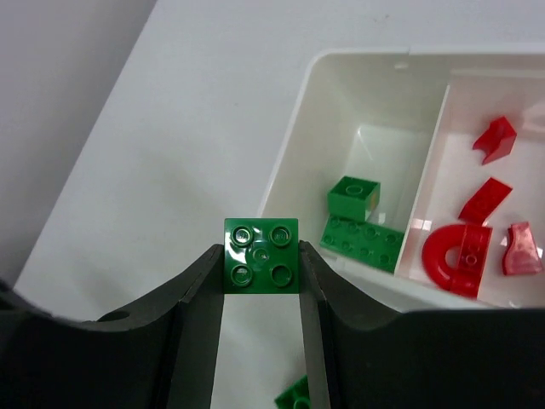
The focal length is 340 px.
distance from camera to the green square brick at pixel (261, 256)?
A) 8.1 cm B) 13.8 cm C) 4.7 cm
B

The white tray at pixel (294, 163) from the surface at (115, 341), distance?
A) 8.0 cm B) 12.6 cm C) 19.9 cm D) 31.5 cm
C

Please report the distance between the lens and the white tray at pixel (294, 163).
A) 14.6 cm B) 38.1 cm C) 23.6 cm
C

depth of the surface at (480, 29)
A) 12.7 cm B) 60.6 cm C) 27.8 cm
C

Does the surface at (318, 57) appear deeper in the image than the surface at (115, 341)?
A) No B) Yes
B

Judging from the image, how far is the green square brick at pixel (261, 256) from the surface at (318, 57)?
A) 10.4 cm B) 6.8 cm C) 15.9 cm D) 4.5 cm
C

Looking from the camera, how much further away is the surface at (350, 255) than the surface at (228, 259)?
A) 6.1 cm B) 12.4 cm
B

